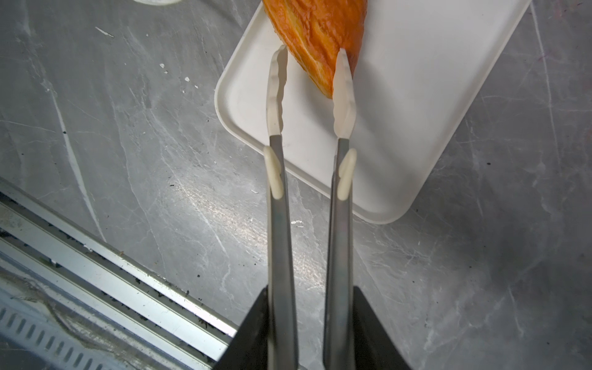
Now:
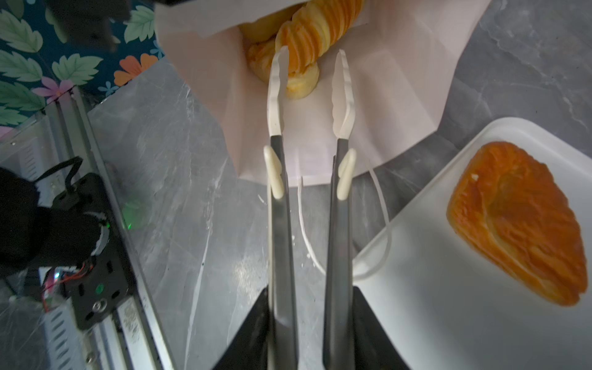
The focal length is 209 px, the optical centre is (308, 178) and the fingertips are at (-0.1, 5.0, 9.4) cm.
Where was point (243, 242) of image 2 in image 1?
[103, 91]
